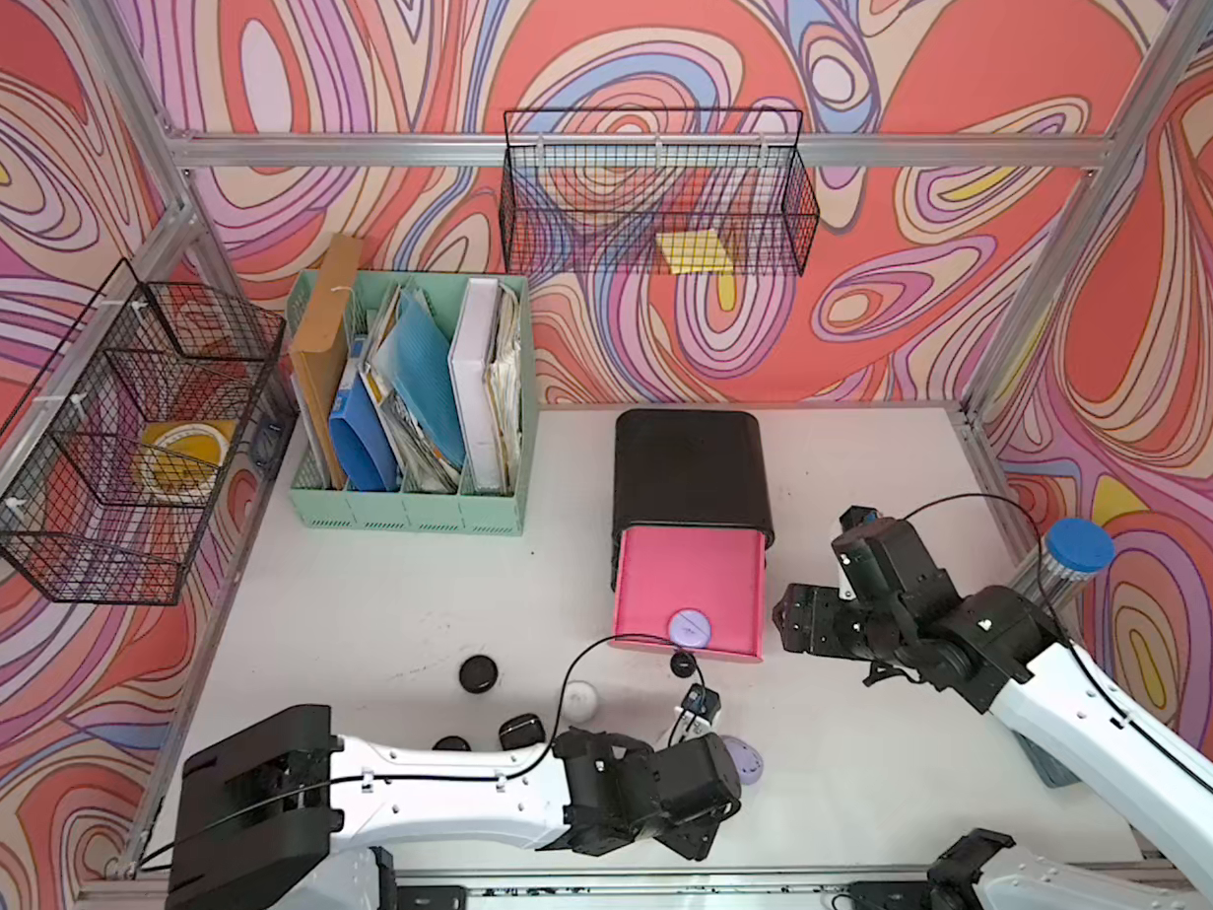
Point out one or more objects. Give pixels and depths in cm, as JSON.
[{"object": "blue folder", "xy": [365, 452], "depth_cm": 95.1}, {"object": "white binder", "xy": [481, 457], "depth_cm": 104.7}, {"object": "green file organizer box", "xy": [437, 436], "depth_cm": 99.9}]
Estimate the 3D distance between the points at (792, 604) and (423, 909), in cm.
49.6
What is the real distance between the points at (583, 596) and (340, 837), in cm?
58.9
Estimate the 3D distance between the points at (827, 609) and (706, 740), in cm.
18.5
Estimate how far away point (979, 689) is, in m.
0.517
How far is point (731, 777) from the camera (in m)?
0.606
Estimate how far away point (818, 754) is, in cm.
86.2
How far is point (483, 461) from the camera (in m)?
1.040
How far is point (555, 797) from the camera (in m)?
0.527
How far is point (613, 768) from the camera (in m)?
0.579
